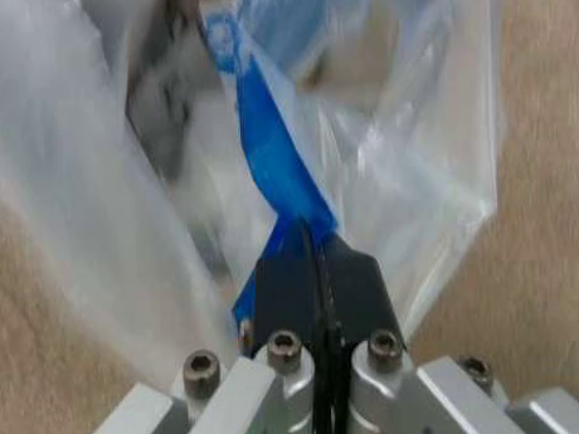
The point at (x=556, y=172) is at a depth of 59 cm.
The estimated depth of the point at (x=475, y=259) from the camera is 54 cm.
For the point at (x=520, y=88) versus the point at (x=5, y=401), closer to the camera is the point at (x=5, y=401).
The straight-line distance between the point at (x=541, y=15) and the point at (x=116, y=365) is 74 cm.
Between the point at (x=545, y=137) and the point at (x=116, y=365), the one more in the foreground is the point at (x=116, y=365).
